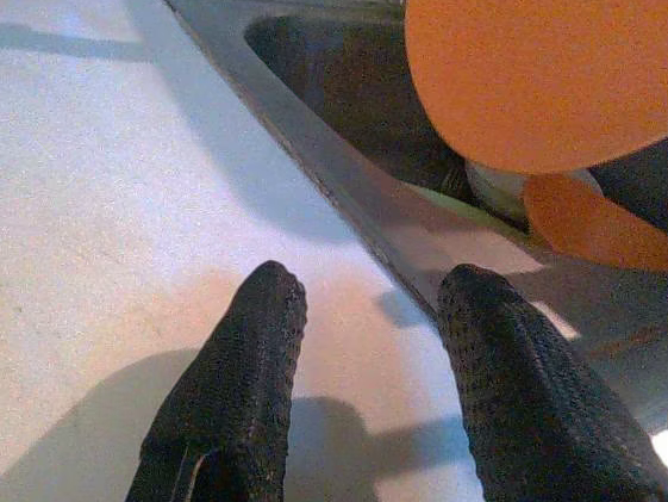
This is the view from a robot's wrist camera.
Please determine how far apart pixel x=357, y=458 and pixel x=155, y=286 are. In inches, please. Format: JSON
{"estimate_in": 2.8}
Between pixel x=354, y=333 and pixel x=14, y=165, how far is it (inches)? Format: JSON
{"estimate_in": 5.1}
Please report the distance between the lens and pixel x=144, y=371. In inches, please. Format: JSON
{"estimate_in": 4.4}
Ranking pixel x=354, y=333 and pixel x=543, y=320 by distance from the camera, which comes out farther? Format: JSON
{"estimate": "pixel x=354, y=333"}
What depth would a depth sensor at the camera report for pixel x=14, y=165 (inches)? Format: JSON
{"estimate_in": 6.4}
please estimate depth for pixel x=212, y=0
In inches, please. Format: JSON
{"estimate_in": 15.0}
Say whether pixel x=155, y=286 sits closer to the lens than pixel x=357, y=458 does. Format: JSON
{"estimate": false}
